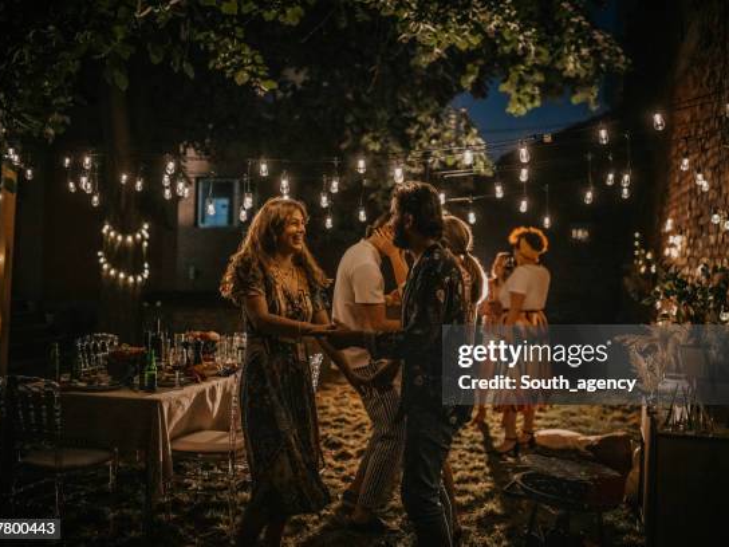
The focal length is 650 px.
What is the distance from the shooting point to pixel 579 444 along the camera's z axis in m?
4.09

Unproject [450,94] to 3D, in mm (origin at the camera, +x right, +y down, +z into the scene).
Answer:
(1483, -3067, 11100)

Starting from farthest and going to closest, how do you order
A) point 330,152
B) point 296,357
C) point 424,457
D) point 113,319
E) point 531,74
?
point 330,152, point 113,319, point 531,74, point 296,357, point 424,457

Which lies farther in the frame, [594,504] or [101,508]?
[101,508]

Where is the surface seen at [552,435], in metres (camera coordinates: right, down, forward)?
(1.23, 1.05, 4.21)

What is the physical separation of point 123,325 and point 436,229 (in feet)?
23.2

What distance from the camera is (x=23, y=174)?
12079mm

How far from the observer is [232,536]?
13.1 feet

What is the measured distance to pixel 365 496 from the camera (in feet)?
13.0

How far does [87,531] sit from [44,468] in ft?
1.68

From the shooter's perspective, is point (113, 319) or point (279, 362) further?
point (113, 319)

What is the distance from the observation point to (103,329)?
8.92 metres

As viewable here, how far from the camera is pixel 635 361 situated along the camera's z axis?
199 inches

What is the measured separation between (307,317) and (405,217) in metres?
0.85

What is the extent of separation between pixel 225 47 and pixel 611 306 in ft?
54.6

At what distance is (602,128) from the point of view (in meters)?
6.00

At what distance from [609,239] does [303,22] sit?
1298cm

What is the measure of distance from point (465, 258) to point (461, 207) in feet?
39.2

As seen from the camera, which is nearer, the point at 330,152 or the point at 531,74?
the point at 531,74

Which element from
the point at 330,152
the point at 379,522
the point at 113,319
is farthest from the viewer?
the point at 330,152

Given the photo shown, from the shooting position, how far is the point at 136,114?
8950 millimetres

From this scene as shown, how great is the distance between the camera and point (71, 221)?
543 inches

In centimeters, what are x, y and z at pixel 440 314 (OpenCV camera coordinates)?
(32, 17, 273)
